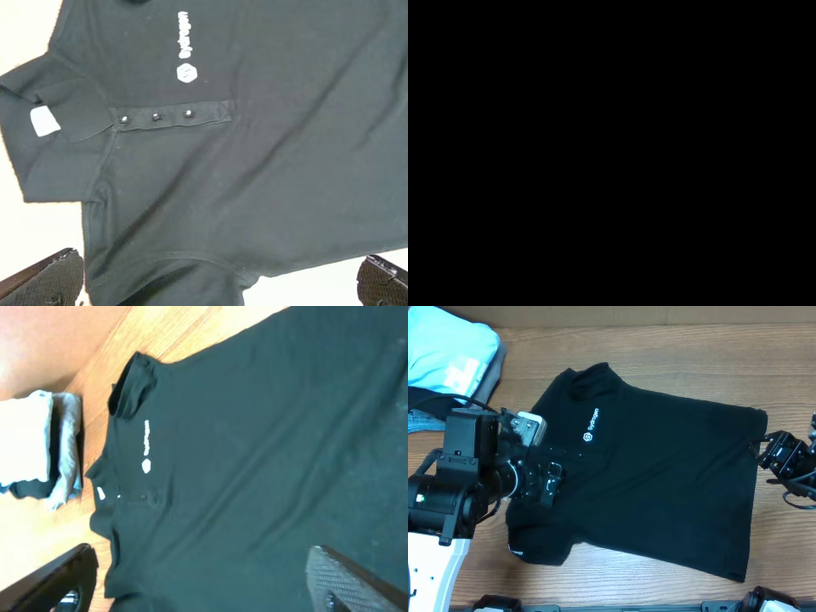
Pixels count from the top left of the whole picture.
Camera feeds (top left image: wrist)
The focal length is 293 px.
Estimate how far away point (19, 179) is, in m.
0.320
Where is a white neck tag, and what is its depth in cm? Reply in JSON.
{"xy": [44, 120], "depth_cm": 33.2}
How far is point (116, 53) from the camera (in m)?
0.356
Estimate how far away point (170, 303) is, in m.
0.329
